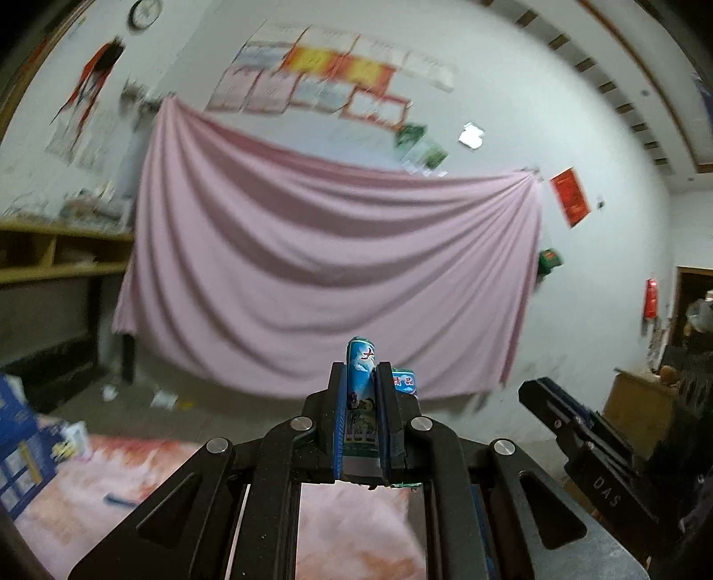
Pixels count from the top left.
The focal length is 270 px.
The distance between the lens and pixel (x=518, y=436) is 135.5 centimetres.
From the lens, pixel (x=247, y=273) is about 97.1 centimetres away.
The distance between the lens and pixel (x=481, y=337) is 112.8 centimetres.
In this image, the depth of pixel (x=310, y=159) is roughly 95.0 centimetres.
Pixel (x=534, y=277) has a depth from the camera of 112.5 centimetres.
